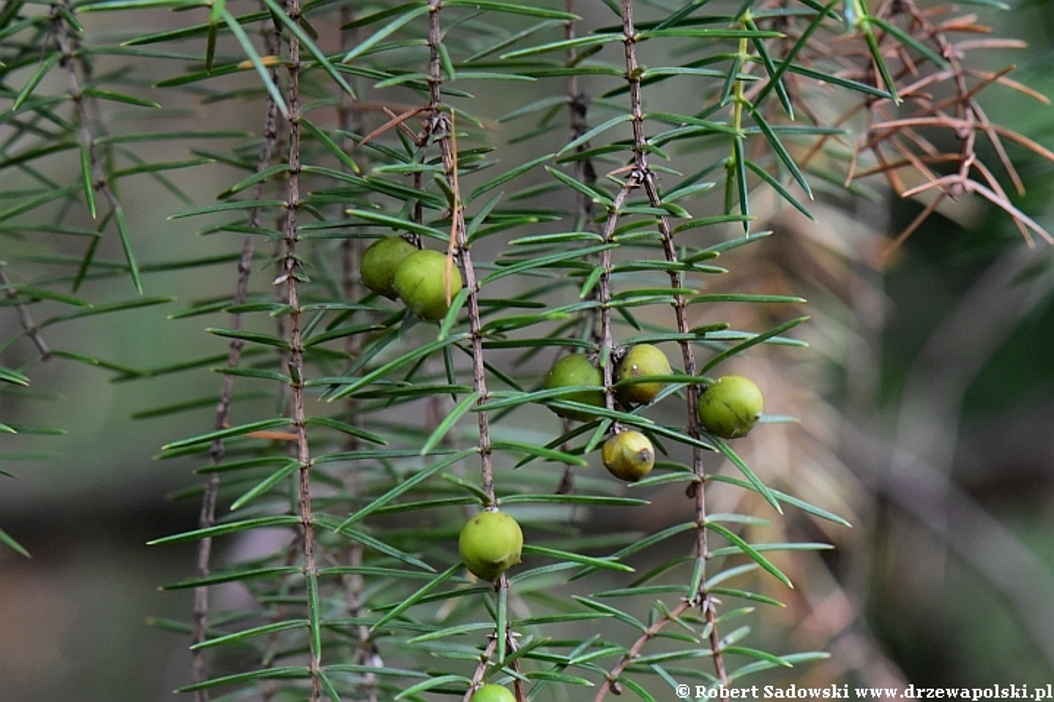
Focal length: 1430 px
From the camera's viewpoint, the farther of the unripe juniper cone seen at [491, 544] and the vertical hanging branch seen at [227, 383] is the vertical hanging branch.
